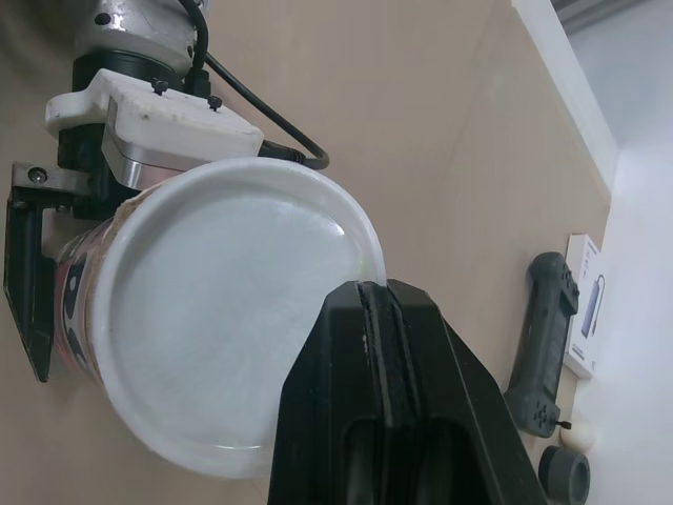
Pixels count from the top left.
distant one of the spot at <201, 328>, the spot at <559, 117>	spot at <559, 117>
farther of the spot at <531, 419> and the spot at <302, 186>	spot at <531, 419>
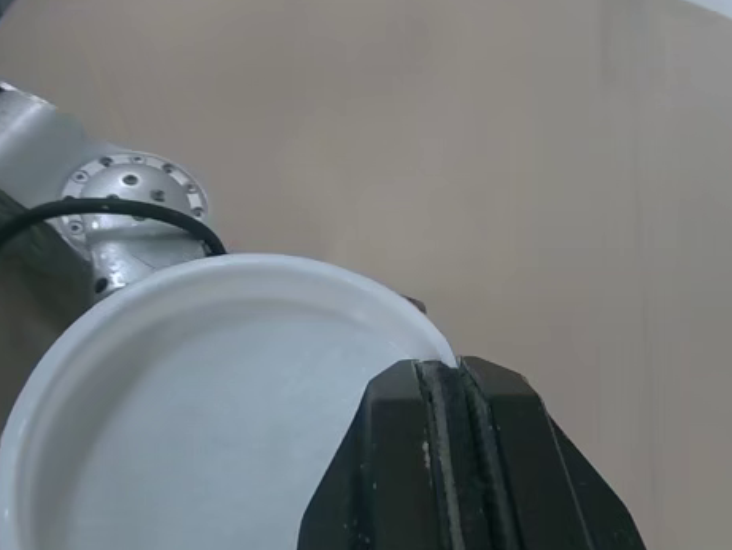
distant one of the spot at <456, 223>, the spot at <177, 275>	spot at <456, 223>
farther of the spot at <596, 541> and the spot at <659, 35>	spot at <659, 35>
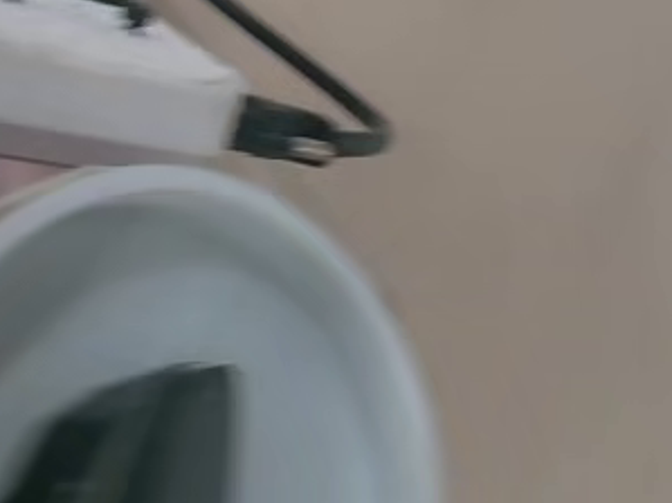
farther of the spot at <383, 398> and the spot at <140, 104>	spot at <140, 104>
